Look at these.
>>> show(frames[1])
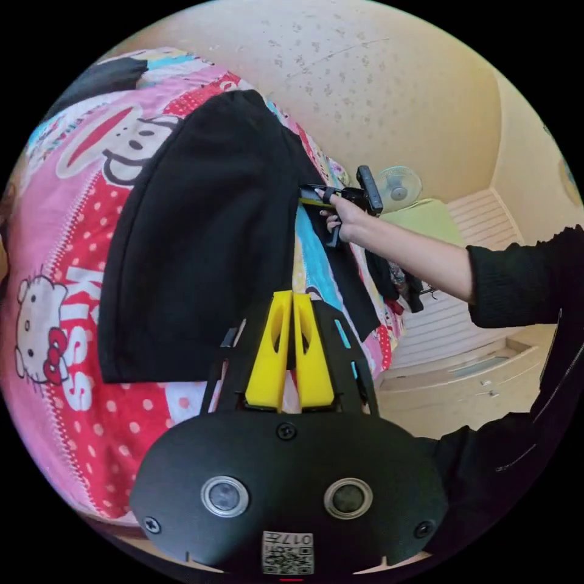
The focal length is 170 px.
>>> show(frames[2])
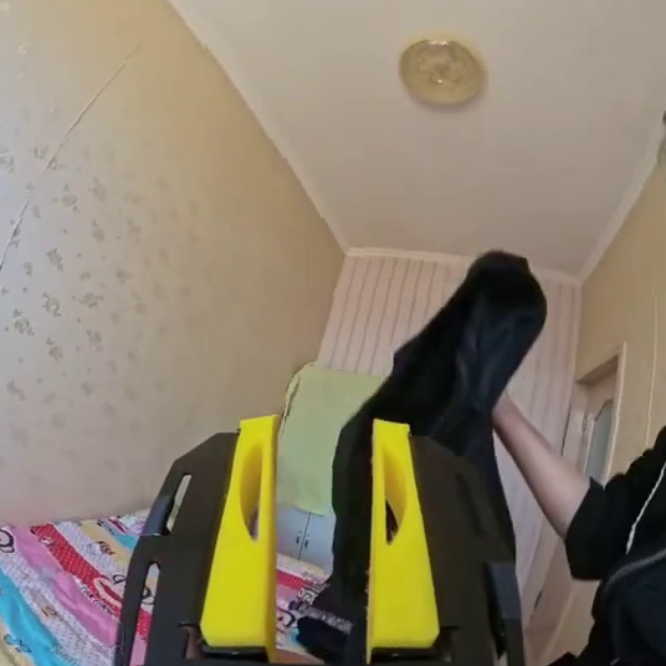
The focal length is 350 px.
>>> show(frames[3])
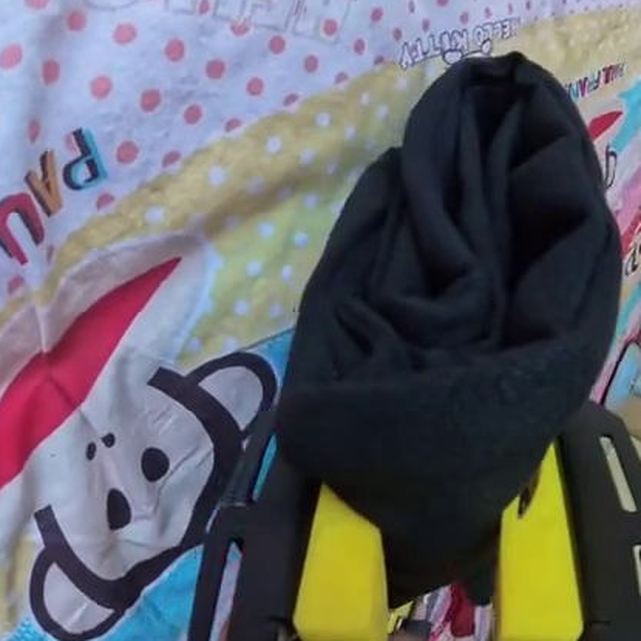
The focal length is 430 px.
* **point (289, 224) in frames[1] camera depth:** 9.9 inches.
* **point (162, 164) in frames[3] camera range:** 6.3 inches.
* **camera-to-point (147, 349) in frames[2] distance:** 54.9 inches.
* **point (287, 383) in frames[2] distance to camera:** 101.0 inches.
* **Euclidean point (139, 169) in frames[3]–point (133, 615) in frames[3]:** 8.5 inches.
